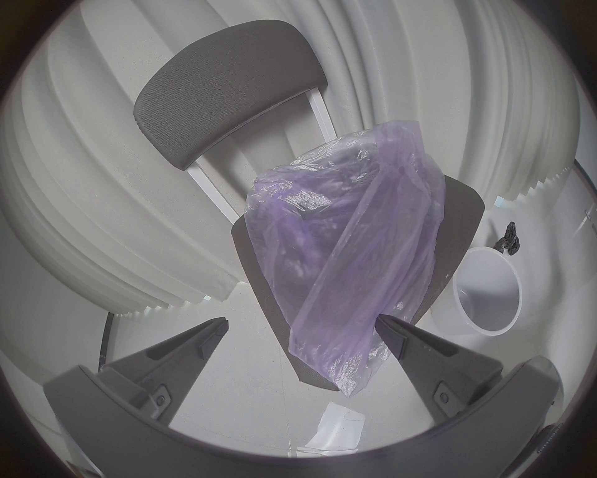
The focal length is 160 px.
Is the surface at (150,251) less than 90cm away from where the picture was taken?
yes

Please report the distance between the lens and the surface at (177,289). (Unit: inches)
27.7in or so.

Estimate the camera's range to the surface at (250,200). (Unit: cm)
Maybe 28.9cm.

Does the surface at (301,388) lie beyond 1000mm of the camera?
no

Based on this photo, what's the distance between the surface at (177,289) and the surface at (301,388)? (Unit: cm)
roughly 74.0cm

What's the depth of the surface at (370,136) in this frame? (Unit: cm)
Maybe 25.2cm.

